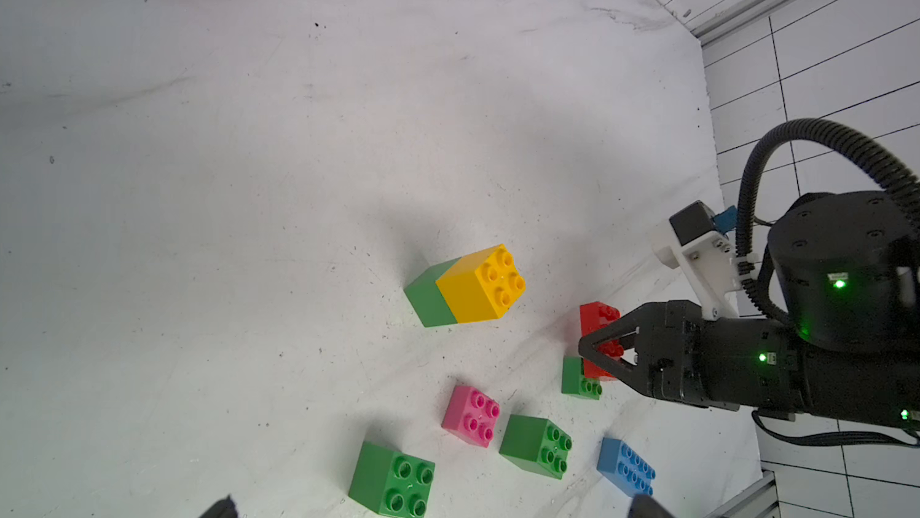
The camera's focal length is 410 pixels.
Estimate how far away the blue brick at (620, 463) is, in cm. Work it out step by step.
Actual size ≈ 6.3 cm
Edge pixels: (601, 447), (652, 491)
Size in the image = √((652 − 601)² + (491 − 447)²) = 67 px
Distance = focal length × actual size ÷ size in the image = 410 × 6.3 ÷ 67 = 38.6 cm
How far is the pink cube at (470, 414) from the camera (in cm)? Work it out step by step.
Actual size ≈ 3.6 cm
Edge pixels: (448, 406), (494, 423)
Size in the image = √((494 − 448)² + (423 − 406)²) = 49 px
Distance = focal length × actual size ÷ size in the image = 410 × 3.6 ÷ 49 = 30.1 cm
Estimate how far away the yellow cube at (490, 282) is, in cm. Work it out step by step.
Actual size ≈ 4.7 cm
Edge pixels: (446, 303), (517, 270)
Size in the image = √((517 − 446)² + (303 − 270)²) = 78 px
Distance = focal length × actual size ÷ size in the image = 410 × 4.7 ÷ 78 = 24.7 cm
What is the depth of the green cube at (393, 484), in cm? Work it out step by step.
Actual size ≈ 4.6 cm
Edge pixels: (354, 472), (428, 495)
Size in the image = √((428 − 354)² + (495 − 472)²) = 77 px
Distance = focal length × actual size ÷ size in the image = 410 × 4.6 ÷ 77 = 24.5 cm
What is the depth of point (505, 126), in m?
0.392
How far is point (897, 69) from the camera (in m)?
0.573
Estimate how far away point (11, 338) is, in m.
0.177
